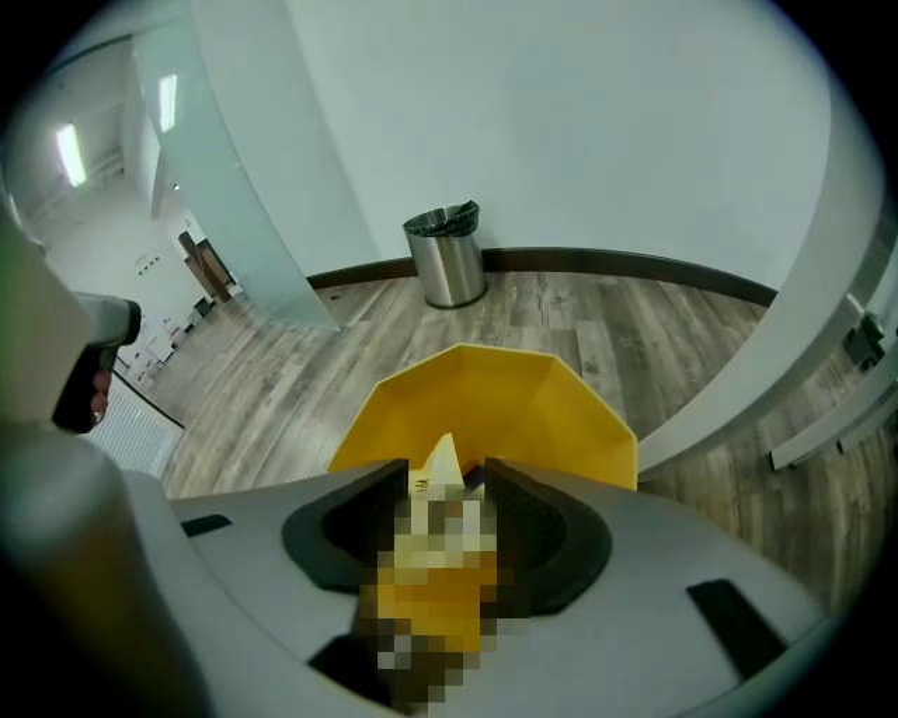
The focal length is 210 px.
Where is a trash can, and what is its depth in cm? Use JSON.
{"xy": [446, 258], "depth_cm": 59.8}
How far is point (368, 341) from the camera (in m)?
0.714
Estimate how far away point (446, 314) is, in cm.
71.1
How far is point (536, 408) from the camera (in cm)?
21.0
